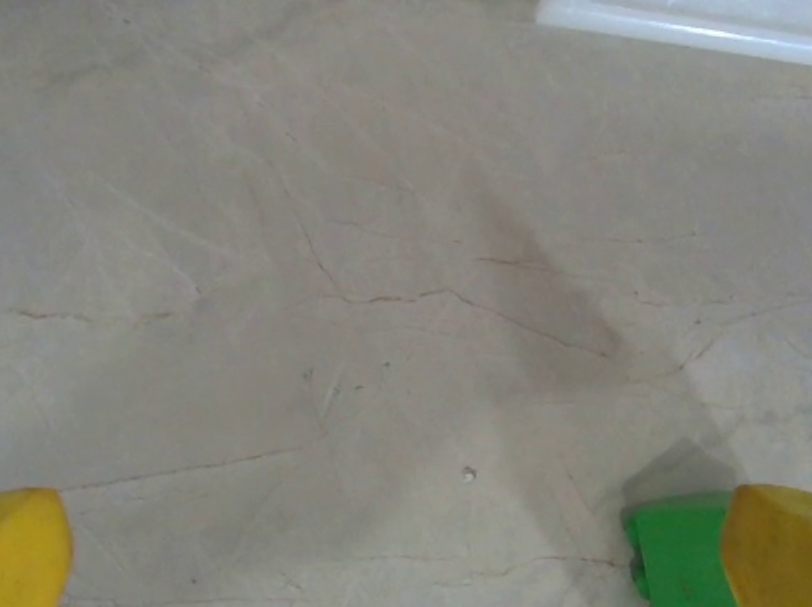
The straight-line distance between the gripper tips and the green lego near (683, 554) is 14.2cm.
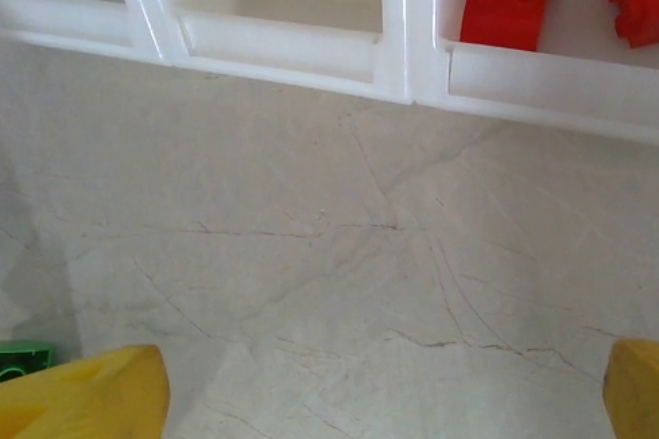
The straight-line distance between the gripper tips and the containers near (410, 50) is 13.2cm.
